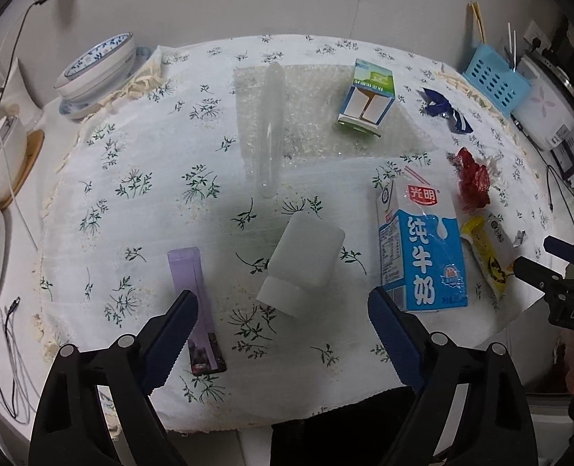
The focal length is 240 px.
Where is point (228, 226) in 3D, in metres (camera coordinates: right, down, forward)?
(-0.050, -0.005, 0.198)

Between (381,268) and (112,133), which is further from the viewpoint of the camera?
(112,133)

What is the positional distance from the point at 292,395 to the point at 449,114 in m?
0.420

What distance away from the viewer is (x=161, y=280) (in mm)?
177

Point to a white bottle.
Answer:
(304, 261)

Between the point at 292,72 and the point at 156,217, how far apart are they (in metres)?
0.269

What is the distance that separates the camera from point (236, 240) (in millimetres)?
194

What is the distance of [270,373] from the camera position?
0.519 feet

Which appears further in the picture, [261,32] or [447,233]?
[261,32]

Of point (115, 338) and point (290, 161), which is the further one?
point (290, 161)

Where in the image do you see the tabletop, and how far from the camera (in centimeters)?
(150, 179), 21.0 centimeters

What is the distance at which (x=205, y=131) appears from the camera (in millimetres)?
235

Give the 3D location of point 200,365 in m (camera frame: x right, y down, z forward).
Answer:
(-0.067, 0.103, 0.154)

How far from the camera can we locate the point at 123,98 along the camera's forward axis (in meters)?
0.239

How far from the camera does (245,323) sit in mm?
171

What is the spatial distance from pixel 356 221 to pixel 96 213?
267mm

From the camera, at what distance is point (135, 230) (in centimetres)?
19.0

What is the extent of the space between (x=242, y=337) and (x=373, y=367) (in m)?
0.109

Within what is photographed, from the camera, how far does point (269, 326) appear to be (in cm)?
17.2
